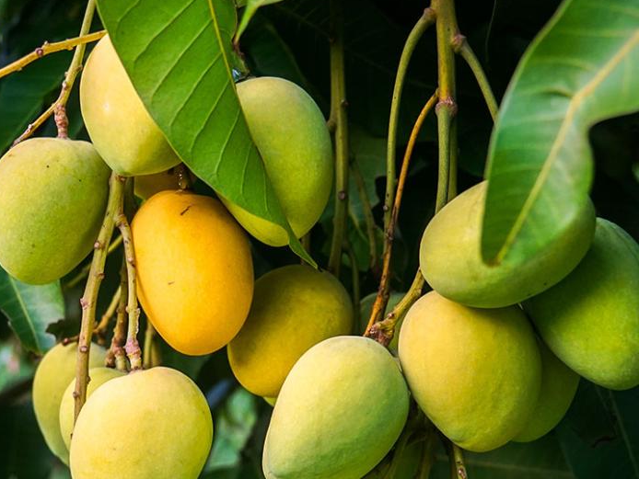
camera to the surface at (410, 223) distance pls
A. 8266 millimetres
B. 4261 millimetres
C. 1132 millimetres
D. 2196 millimetres
Answer: C. 1132 millimetres
Range to the thin twig at (393, 224)?
A. 452 millimetres
B. 893 millimetres
Answer: B. 893 millimetres
Is the surface at (522, 206) farther from the camera than the fruit stalk at (94, 290), or is it the other way around?
A. the fruit stalk at (94, 290)
B. the surface at (522, 206)
Answer: A. the fruit stalk at (94, 290)
closer one? the surface at (540, 159) / the surface at (486, 364)
A. the surface at (540, 159)
B. the surface at (486, 364)
Answer: A. the surface at (540, 159)
